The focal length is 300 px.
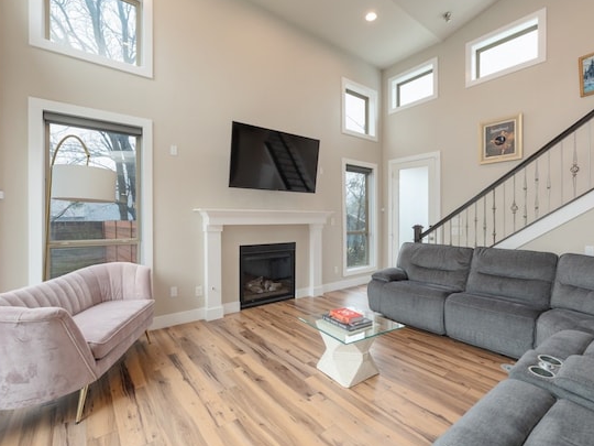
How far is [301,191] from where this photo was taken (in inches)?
181

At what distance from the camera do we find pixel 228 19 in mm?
3977

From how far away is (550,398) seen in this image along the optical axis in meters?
1.33

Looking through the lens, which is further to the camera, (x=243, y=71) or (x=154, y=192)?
(x=243, y=71)

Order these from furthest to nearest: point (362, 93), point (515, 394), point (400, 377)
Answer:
point (362, 93) > point (400, 377) > point (515, 394)

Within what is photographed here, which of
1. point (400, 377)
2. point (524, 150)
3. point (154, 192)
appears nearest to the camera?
point (400, 377)

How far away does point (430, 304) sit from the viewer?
3.08 metres

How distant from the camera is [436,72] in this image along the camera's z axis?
5.06 m

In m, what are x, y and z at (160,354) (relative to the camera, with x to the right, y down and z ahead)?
(-1.24, 1.19, 2.81)

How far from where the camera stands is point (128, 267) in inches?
119

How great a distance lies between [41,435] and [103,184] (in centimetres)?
166

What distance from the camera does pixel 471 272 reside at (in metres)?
3.23

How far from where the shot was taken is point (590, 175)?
3.55 m

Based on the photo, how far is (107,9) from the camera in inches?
130

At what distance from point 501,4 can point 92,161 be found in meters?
5.77

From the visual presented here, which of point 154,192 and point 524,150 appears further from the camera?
point 524,150

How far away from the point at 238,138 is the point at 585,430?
3.79m

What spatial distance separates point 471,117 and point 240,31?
3637mm

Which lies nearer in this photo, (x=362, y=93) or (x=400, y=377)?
(x=400, y=377)

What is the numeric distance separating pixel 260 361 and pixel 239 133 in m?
2.67

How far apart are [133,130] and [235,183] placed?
1.26 metres

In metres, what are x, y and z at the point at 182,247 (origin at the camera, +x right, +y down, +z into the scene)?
(-1.36, 0.28, 3.65)

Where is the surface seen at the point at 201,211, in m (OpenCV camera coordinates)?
(-1.13, -0.13, 3.66)
